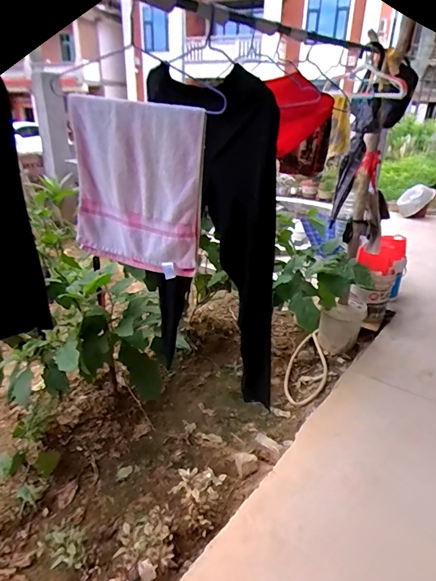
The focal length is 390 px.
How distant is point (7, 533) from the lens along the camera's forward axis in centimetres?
145.1

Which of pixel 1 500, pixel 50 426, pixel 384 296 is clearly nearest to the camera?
pixel 1 500

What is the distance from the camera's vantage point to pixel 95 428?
6.358 ft

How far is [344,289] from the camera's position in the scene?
2.069 m

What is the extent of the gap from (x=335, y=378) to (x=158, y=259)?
1.723m

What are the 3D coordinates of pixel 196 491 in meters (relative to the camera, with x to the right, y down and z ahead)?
(-0.080, 0.759, 1.464)

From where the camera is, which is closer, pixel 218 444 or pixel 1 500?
pixel 1 500

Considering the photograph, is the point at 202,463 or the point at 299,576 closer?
the point at 299,576

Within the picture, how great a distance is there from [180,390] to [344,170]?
5.059 ft

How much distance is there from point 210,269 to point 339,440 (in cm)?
140.0

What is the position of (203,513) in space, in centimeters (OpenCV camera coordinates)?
(-5.7, 86.6, 150.6)

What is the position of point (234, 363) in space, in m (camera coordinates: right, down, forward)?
(0.103, 0.458, 2.431)

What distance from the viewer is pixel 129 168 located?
844 millimetres

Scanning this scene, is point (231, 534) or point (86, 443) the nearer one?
point (231, 534)

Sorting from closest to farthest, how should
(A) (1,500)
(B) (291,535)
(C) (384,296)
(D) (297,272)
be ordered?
(B) (291,535), (A) (1,500), (D) (297,272), (C) (384,296)

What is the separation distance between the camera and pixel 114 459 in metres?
1.825

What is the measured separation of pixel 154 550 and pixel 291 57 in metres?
1.719

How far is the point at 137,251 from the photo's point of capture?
0.950 metres

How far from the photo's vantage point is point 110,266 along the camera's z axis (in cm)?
182.3

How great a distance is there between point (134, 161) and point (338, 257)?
5.155 ft

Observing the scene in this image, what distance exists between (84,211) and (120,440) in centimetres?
134.7

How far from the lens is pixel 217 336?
8.860 feet

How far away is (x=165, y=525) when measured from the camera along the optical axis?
143.7 cm
